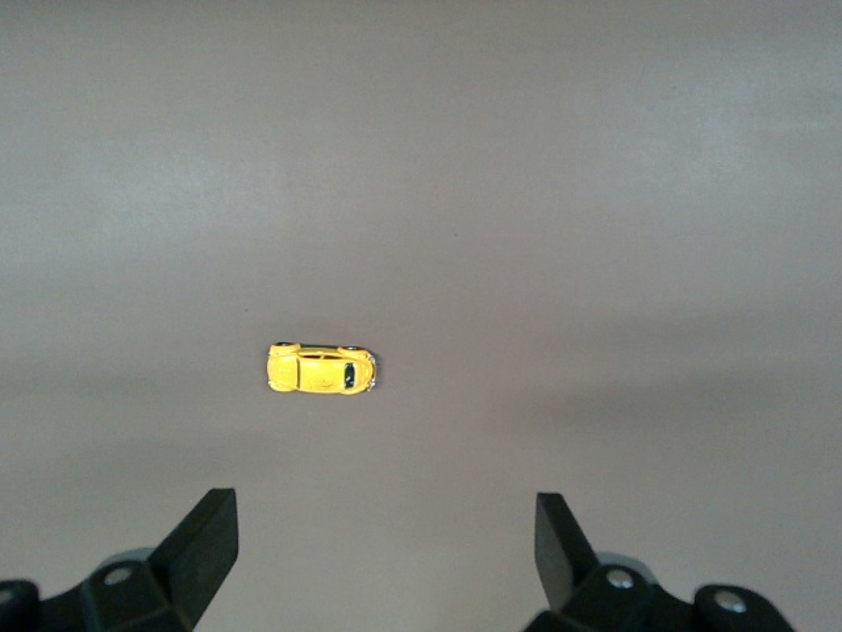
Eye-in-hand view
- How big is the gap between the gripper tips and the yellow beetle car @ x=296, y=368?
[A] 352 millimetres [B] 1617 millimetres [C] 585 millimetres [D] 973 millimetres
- [A] 352 millimetres
